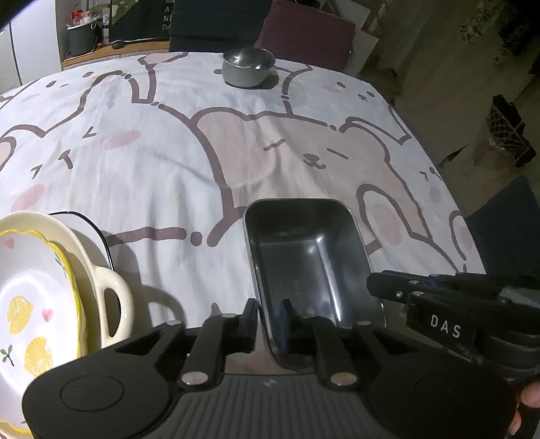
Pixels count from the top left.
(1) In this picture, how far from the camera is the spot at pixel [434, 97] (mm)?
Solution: about 1800 mm
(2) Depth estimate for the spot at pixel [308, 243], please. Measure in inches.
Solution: about 9.8 in
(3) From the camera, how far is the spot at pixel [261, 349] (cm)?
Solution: about 19.7 cm
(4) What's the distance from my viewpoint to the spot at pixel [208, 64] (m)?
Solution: about 0.366 m
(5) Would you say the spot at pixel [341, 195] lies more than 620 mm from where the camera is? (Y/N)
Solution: N
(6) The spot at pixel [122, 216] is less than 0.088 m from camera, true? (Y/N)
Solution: N
